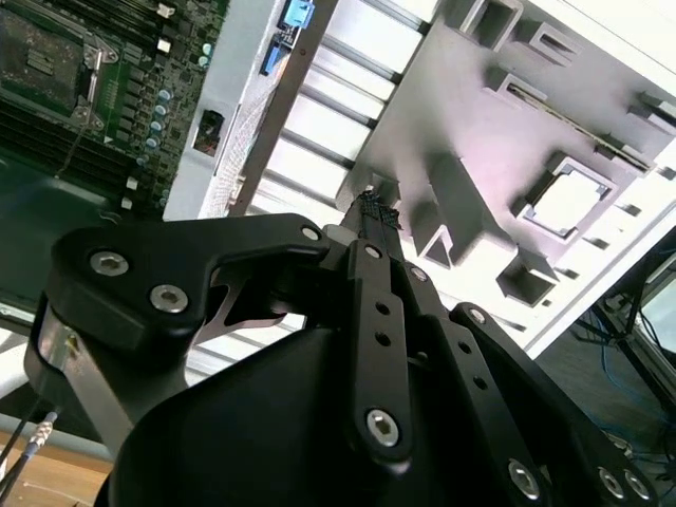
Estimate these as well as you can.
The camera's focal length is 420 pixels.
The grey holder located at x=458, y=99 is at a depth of 12.8 in.
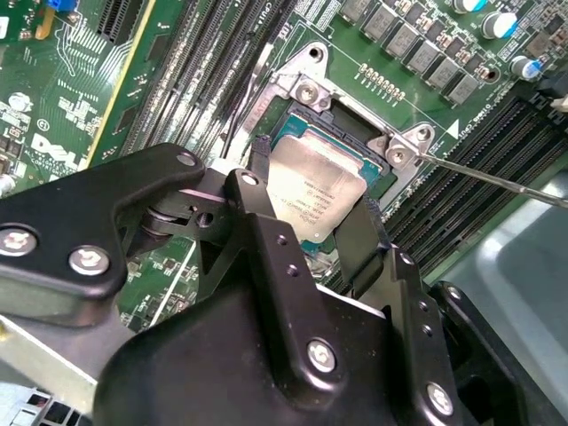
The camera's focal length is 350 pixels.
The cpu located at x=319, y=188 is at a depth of 5.8 in.
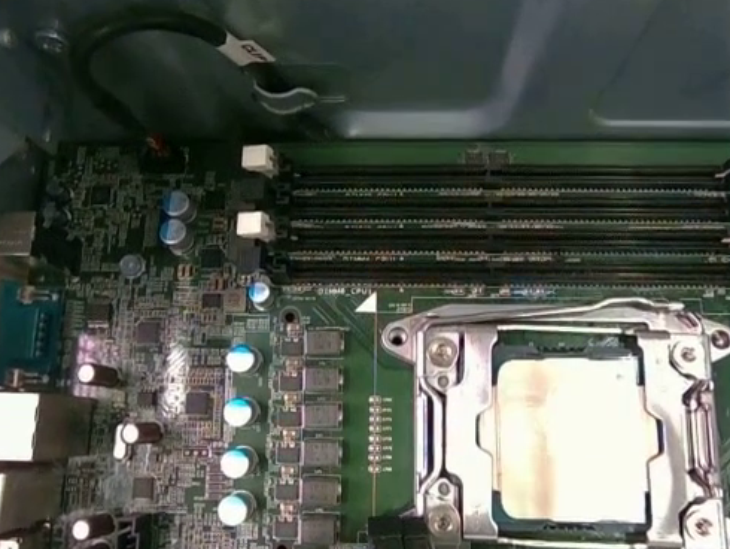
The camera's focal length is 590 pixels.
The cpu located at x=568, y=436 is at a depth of 6.2 in.
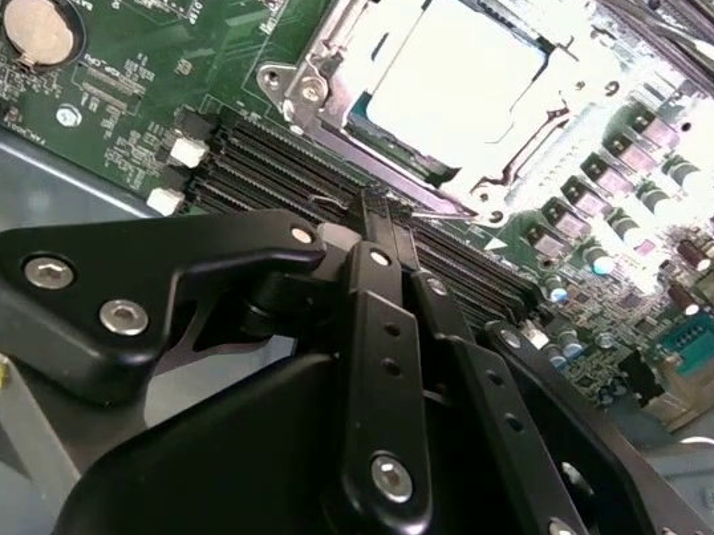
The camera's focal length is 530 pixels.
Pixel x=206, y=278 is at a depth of 3.6 in.
